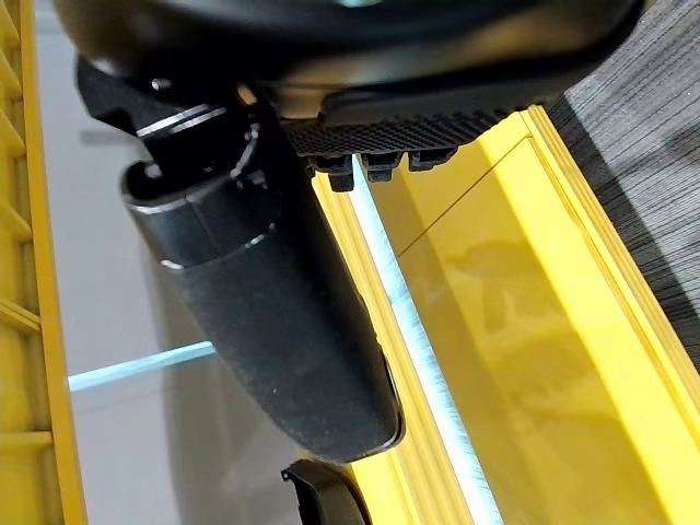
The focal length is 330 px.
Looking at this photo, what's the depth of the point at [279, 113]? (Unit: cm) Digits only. 6.1
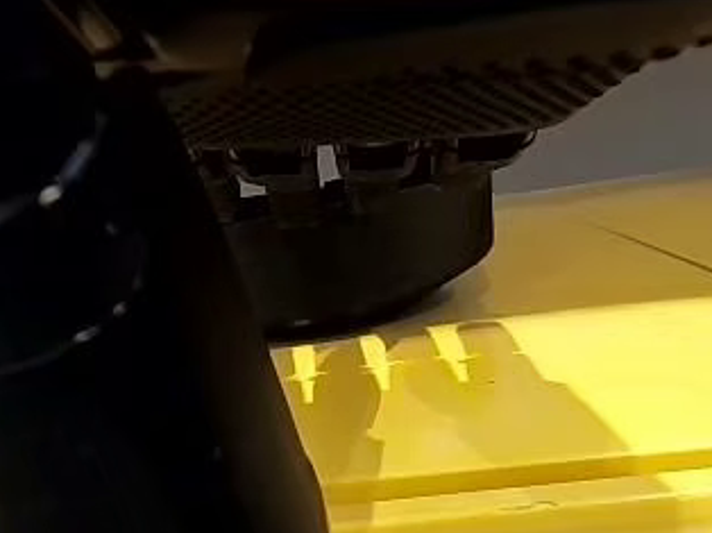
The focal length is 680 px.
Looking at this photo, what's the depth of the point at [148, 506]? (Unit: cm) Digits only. 5.3
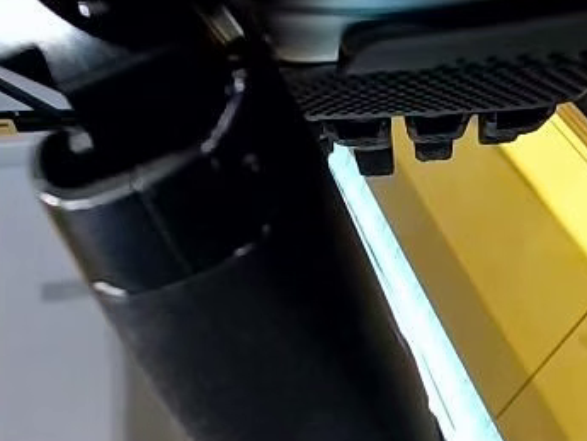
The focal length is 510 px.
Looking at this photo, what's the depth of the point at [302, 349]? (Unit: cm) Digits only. 6.5
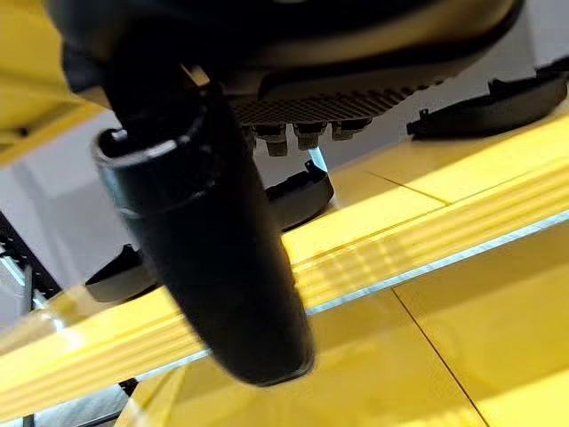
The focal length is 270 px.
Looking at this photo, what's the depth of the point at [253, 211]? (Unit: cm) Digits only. 6.3
